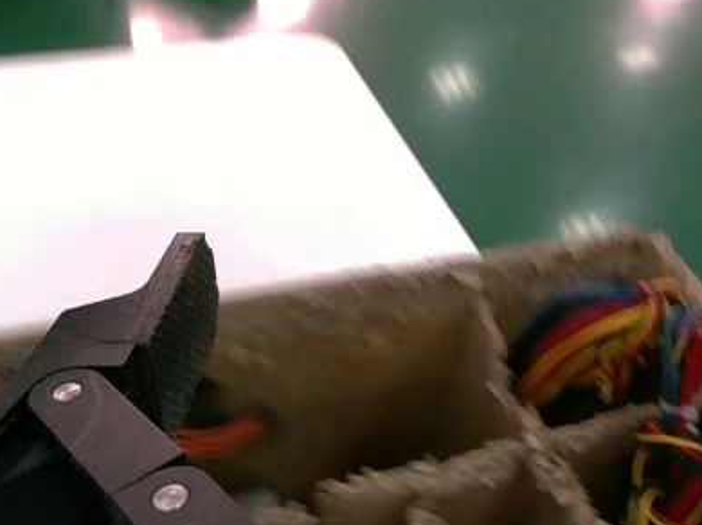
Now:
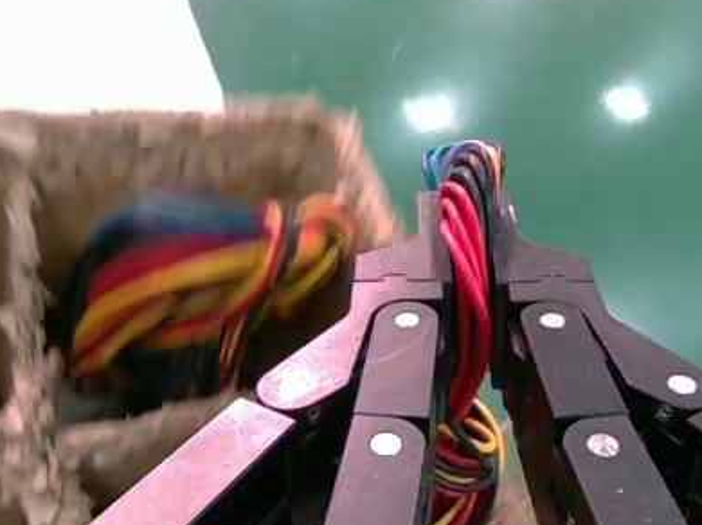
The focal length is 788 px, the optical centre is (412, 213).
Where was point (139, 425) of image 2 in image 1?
[592, 426]
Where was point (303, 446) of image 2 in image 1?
on the gripper
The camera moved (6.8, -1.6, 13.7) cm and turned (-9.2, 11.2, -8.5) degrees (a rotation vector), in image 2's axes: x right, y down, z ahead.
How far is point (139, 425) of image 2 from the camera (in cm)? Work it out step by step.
In image 1: (592, 426)
Lens distortion: small
Corrected for the turn = (592, 426) rotated by (9.2, -11.2, 8.5) degrees = (410, 304)
Disparity in x = 410 − 139 = 271 px
Pixels from centre = 410 − 412 = -2 px
Depth = (focal length × move right − pixels from centre × move ahead) ÷ disparity = (788 × 6.8 − (-2) × 13.7) ÷ 271 = (5358.4 − (-27.4)) ÷ 271 = 5385.8 ÷ 271 = 19.9 cm
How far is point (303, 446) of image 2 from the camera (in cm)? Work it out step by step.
In image 1: it moves with the camera, so can't triangulate
Estimated depth ≈ 9.7 cm
